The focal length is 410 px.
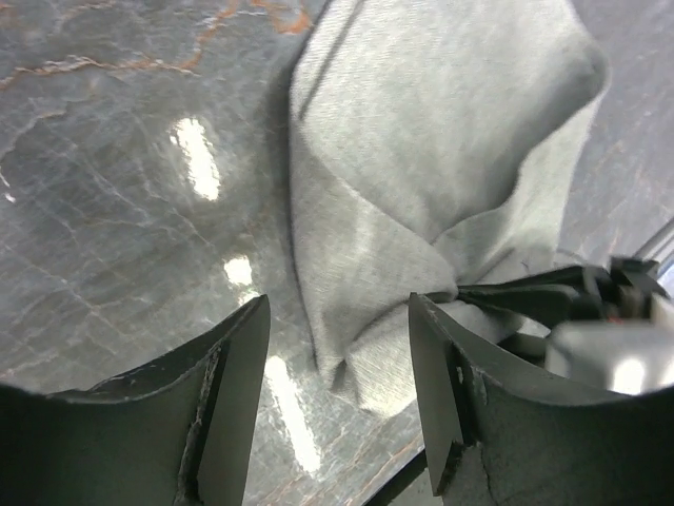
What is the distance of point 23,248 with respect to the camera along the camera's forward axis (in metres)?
0.131

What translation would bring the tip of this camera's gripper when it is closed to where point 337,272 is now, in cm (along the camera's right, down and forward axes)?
(-0.1, -1.0, 6.0)

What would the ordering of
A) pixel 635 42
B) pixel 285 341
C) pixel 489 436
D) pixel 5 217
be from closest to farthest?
pixel 489 436, pixel 5 217, pixel 285 341, pixel 635 42

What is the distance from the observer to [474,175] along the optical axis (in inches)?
10.19

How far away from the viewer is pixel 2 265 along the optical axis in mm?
129

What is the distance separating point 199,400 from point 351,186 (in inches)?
5.57

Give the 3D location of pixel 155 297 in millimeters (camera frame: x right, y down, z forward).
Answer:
(-74, 17, 161)

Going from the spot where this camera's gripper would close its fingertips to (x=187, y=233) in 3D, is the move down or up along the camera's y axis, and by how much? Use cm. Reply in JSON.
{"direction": "up", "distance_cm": 2.7}

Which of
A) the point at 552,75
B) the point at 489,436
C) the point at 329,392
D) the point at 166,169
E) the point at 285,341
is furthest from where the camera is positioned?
the point at 552,75

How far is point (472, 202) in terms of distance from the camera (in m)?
0.266

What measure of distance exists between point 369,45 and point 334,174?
2.37 inches

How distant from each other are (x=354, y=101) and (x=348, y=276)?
0.280 feet

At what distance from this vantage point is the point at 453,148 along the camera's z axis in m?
0.239

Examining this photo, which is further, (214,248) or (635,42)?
(635,42)

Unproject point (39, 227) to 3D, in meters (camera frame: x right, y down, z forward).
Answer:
(-0.098, -0.009, 0.132)

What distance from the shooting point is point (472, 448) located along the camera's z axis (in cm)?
7.7

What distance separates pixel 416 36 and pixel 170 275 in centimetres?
16.0

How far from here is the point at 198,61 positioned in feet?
0.482

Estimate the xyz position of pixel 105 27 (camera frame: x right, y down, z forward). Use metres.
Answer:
(-0.074, -0.071, 0.128)

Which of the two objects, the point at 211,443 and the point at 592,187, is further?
the point at 592,187

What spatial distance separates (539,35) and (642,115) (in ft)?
0.702

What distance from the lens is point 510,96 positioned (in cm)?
26.0

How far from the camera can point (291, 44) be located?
0.166m

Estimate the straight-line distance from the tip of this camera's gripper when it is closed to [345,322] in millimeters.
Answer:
77

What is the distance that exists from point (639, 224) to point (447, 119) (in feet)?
1.238

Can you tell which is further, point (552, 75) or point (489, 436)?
point (552, 75)

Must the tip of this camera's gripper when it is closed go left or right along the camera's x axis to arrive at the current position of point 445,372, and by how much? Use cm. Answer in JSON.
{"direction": "right", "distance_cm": 2.5}
